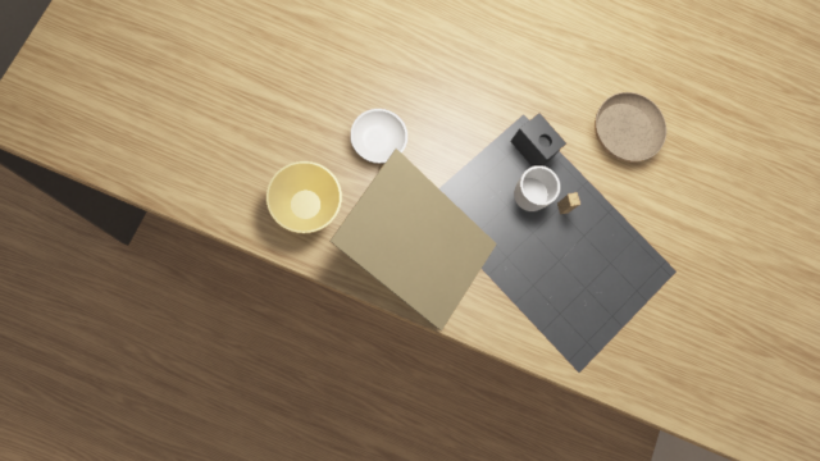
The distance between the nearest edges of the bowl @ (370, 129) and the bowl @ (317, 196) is 6.3 centimetres.
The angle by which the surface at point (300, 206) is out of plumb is 89°.
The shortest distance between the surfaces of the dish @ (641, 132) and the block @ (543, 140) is 7.0 centimetres.
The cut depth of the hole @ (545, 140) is 1.3 centimetres.
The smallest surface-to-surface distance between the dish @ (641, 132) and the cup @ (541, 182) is 11.1 centimetres.
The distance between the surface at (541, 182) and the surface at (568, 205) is 6.5 centimetres.
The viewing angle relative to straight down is 15°.
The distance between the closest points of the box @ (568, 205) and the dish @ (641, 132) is 10.4 centimetres.
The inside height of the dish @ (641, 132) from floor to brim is 2.3 centimetres.
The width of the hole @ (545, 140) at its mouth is 2.2 centimetres.
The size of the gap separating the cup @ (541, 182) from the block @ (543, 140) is 1.1 centimetres.
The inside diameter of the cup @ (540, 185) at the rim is 5.6 centimetres.
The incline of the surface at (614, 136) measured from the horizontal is 0°.
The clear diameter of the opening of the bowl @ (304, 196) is 10.3 centimetres.
